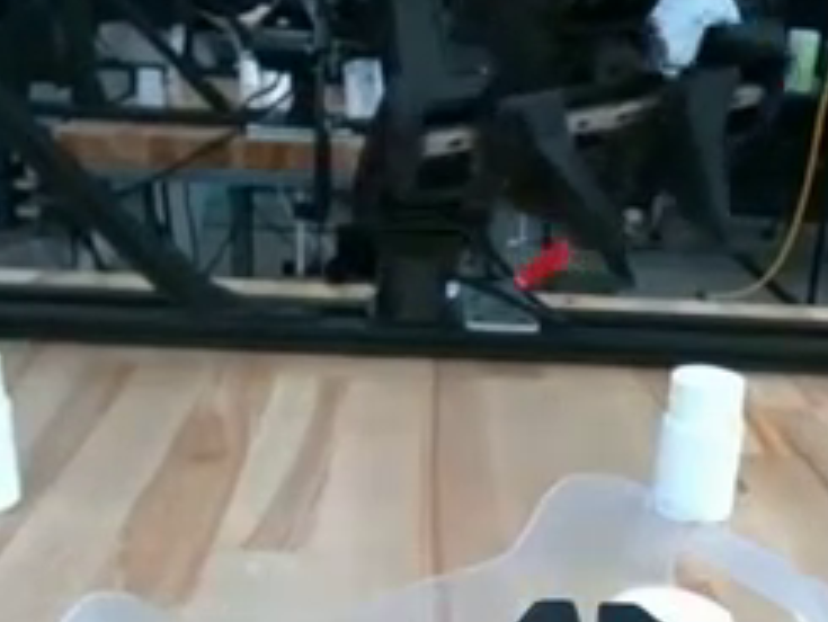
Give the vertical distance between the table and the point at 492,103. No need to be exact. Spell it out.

One hundred eighty-seven millimetres

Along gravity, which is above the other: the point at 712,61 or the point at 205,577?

The point at 712,61

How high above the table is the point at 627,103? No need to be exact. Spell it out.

One hundred ninety-one millimetres

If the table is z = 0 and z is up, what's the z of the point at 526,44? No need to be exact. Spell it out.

Two hundred thirteen millimetres

